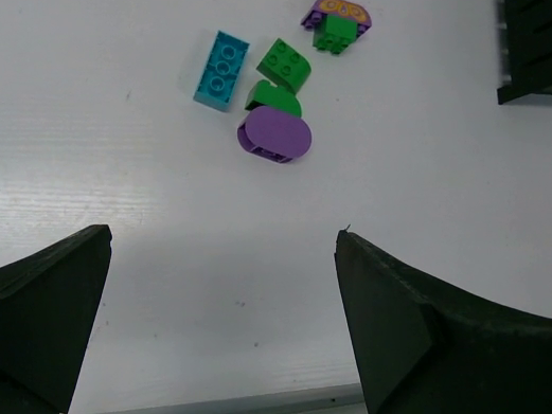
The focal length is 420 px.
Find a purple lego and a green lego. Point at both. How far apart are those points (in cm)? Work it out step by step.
Purple lego: at (271, 133), depth ≈ 36.7 cm
Green lego: at (283, 66), depth ≈ 38.6 cm
Gap in the image plane ≈ 6.7 cm
Depth gap = 38.6 - 36.7 = 1.9 cm
Total distance = sqrt(gap in the image plane^2 + depth gap^2) = sqrt(6.7^2 + 1.9^2) = 7.0 cm
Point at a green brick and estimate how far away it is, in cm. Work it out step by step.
Location: (266, 94)
Edges: (249, 93), (298, 100)
Apparent span = sqrt((298 - 249)^2 + (100 - 93)^2) = 49 px
True span ≈ 4.5 cm
Distance = focal length * true span / apparent span = 420 * 4.5 / 49 = 38.6 cm
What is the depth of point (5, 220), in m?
0.34
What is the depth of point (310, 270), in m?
0.40
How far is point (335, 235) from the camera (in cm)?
40.5
